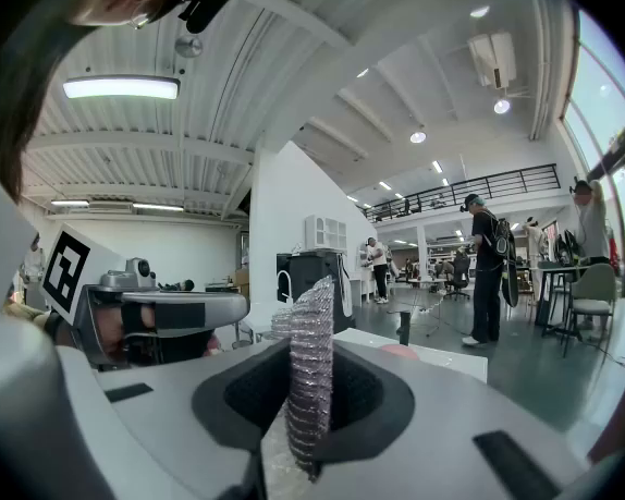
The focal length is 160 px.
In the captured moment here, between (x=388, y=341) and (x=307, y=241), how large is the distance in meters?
2.535

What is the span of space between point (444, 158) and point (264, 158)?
6135 millimetres

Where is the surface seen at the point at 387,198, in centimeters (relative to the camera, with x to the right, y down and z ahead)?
(378.2, -262.1, 777.4)

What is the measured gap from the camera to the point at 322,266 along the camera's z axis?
163.3 centimetres

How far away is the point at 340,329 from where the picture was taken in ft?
5.546

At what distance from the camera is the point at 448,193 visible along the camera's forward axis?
4861mm

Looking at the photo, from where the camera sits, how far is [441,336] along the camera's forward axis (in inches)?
58.48

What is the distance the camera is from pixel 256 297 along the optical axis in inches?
65.76

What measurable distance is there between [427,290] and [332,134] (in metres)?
6.160

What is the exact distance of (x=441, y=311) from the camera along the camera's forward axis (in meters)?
2.395

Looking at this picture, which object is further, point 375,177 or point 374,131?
point 375,177

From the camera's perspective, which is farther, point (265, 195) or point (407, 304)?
point (407, 304)

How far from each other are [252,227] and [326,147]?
577.3 cm

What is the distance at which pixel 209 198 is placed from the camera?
3.132 m

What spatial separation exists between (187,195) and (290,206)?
7.206 feet

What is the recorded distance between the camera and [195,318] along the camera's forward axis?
0.105 metres

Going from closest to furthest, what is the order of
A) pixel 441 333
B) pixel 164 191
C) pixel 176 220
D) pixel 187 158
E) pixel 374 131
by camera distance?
pixel 441 333
pixel 187 158
pixel 164 191
pixel 176 220
pixel 374 131

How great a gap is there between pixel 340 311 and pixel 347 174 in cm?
700.6

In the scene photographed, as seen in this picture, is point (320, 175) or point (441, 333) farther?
point (320, 175)

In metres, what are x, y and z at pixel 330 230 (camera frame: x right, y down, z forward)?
(0.369, -0.404, 3.349)

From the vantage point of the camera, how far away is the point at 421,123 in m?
4.289

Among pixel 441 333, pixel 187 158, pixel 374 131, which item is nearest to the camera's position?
pixel 441 333

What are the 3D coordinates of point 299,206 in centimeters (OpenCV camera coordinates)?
(-23.9, -83.6, 308.4)
